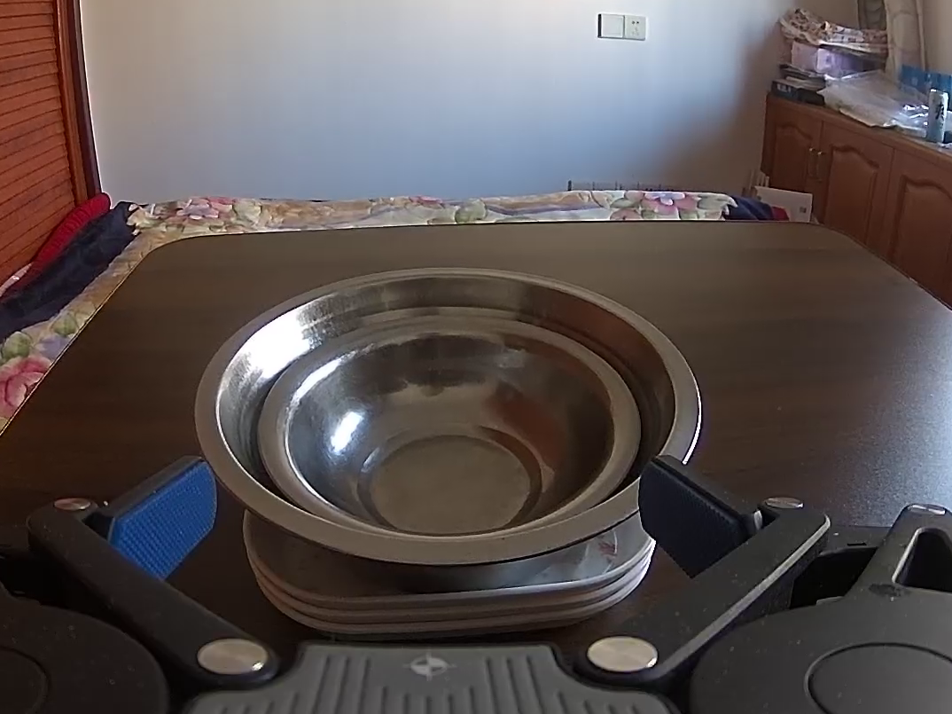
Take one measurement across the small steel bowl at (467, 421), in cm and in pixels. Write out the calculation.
Physical size ≈ 13.6 cm
Edge pixels: (259, 422), (640, 422)
Apparent size = 640 − 259 = 381 px
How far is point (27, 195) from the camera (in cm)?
101.8
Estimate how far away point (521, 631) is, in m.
0.203
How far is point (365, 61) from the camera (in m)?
2.037
